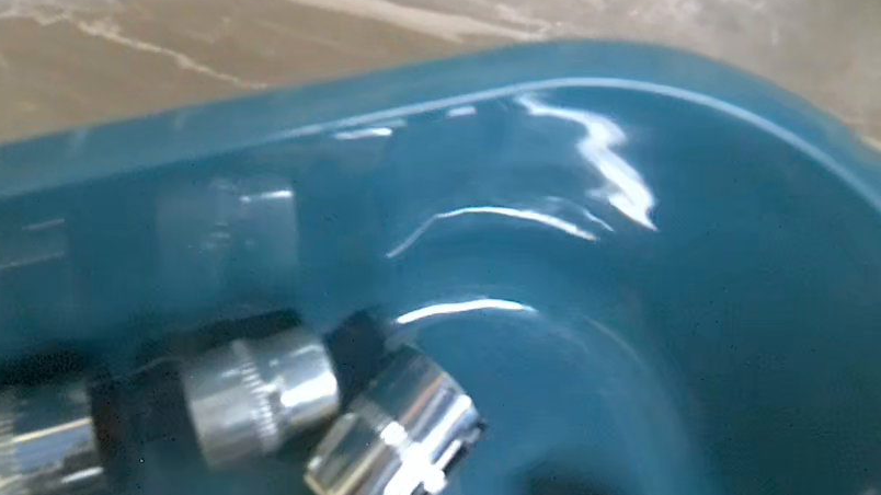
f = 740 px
**Question:** In an unmirrored copy of the camera image, which side of the shiny socket at (405, 433) would the short socket at (259, 387) appear on: left or right?
A) right
B) left
**Answer:** B

**Question:** Which side of centre would the short socket at (259, 387) appear on in a copy of this photo wrongly mirrored left-to-right twice, right or left?
A) right
B) left
**Answer:** B

